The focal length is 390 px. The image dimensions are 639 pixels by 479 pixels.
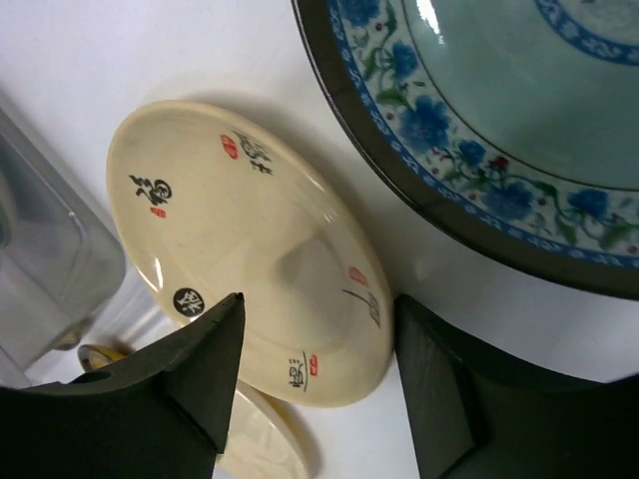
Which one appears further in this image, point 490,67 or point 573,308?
point 573,308

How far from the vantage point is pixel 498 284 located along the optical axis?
0.12 m

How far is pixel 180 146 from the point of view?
6.15 inches

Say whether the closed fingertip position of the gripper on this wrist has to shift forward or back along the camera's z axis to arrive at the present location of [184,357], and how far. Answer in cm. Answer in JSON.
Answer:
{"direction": "back", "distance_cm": 6.4}

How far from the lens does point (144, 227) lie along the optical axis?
0.662ft

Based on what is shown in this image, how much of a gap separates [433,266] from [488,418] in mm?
71

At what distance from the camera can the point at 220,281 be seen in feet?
0.66

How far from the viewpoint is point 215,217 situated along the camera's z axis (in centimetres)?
17.5

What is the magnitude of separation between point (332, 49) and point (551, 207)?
6.6 centimetres

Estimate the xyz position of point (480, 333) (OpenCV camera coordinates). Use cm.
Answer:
(5.3, 3.1, 13.5)

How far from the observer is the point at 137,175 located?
6.98 inches

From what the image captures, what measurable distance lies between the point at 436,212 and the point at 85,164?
20.0 centimetres

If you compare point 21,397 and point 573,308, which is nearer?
point 21,397

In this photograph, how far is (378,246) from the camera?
0.453ft

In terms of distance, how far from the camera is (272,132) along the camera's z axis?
0.14m

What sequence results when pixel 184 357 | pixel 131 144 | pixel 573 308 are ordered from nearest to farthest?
1. pixel 184 357
2. pixel 573 308
3. pixel 131 144

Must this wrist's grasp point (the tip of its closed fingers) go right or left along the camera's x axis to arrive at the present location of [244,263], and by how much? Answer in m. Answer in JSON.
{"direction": "left", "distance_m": 0.035}

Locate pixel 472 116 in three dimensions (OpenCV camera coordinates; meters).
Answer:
(0.036, -0.032, 0.097)

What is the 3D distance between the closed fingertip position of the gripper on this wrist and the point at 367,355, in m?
0.03

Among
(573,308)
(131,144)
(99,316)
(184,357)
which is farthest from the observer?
(99,316)

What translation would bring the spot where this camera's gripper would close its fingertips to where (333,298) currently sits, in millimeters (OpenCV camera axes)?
(6, 1, 14)

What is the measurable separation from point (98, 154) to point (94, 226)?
66 mm

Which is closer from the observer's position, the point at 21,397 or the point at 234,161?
the point at 21,397

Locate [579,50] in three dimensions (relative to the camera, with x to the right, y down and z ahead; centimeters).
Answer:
(5.2, -4.0, 8.1)

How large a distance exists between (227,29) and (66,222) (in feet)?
0.71

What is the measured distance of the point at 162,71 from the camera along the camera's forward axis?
147 mm
